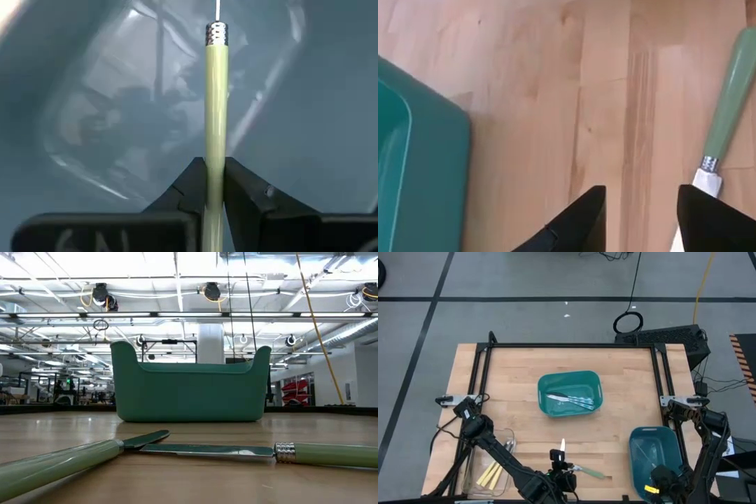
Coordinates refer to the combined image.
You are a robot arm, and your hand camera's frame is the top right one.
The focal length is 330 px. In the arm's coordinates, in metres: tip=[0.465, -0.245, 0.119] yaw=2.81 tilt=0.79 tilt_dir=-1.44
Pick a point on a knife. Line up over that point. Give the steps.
Knife: at (727, 104)
Spot straight below the gripper: (703, 234)
Error right in the image: about 0.026 m
Error up in the image: about 0.086 m
Image right, in the arm's axes = (cos(yaw), sin(yaw)) = (cos(2.81), sin(2.81)) = (-0.946, 0.326)
Image up, in the arm's axes = (-sin(yaw), cos(yaw)) = (-0.326, -0.946)
Move = error right * image right + error up * image up = 0.026 * (-0.946, 0.326) + 0.086 * (-0.326, -0.946) = (-0.053, -0.073) m
Target = tip + move = (0.465, -0.245) + (-0.053, -0.073) = (0.412, -0.318) m
Length of the move = sqrt((-0.053)^2 + (-0.073)^2) = 0.090 m
Already lined up (within 0.02 m)? 0.090 >= 0.02, so no
